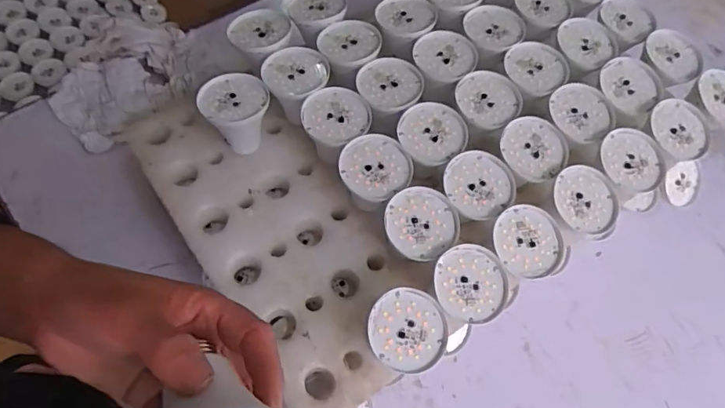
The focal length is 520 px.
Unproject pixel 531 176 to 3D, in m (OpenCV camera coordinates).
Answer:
(0.157, -0.025, 0.478)

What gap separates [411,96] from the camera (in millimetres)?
506

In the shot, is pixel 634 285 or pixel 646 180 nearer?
pixel 646 180

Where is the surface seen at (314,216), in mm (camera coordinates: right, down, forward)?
(-47, 13, 507)

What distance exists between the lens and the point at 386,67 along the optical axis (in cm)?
52.0

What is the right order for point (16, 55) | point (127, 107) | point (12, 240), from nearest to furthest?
point (12, 240) < point (127, 107) < point (16, 55)

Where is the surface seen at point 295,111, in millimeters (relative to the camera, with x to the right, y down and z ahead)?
(-67, -92, 512)

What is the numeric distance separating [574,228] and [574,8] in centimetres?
27.0

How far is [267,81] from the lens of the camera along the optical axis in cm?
50.2

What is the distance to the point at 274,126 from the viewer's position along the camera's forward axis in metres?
0.55

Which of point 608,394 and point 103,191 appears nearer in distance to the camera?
point 608,394

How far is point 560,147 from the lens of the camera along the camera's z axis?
1.606ft

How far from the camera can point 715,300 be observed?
62.4 centimetres

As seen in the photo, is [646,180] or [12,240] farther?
[646,180]

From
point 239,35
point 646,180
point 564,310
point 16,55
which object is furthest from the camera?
point 16,55

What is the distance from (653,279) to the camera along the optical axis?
63.3 centimetres

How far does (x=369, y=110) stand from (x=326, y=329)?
0.21 meters

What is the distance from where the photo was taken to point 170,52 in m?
0.68

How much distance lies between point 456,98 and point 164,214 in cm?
36.9

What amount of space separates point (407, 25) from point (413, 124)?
0.13m

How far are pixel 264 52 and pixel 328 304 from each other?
0.26 m

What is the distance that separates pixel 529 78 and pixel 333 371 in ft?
1.12

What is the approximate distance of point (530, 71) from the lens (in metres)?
0.53
